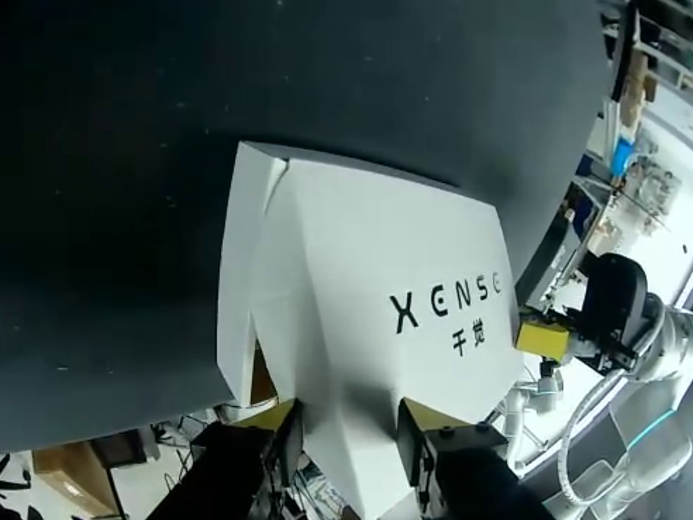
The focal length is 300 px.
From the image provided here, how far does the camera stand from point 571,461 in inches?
105.07

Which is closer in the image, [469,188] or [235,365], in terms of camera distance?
[235,365]

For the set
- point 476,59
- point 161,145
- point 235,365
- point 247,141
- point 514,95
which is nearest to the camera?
point 161,145

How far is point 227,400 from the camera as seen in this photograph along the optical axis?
205 mm

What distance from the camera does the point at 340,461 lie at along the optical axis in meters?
0.103

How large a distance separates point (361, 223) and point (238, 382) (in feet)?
0.362

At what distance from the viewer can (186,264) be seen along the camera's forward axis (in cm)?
13.2

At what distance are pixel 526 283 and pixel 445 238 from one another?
106.6 cm

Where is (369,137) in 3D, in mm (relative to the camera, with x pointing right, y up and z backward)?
(13, 71, -161)

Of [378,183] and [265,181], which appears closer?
[265,181]

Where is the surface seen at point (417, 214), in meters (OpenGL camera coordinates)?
(0.036, 0.024, -0.149)

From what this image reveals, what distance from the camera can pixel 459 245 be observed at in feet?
0.574

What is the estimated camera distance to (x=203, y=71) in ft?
0.296

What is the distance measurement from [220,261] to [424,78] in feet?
0.530

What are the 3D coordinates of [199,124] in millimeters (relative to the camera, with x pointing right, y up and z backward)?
(-60, 57, -102)

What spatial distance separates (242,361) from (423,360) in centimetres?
9.1

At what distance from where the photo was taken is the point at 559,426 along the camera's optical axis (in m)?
2.856

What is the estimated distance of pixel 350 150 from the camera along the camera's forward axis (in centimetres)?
15.8

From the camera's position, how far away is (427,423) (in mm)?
87

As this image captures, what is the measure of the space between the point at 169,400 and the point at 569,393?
14.668 feet

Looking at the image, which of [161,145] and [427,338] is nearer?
[161,145]

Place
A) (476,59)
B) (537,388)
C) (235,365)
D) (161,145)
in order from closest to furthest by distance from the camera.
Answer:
(161,145) → (235,365) → (476,59) → (537,388)

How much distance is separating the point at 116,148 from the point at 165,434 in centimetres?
115.1
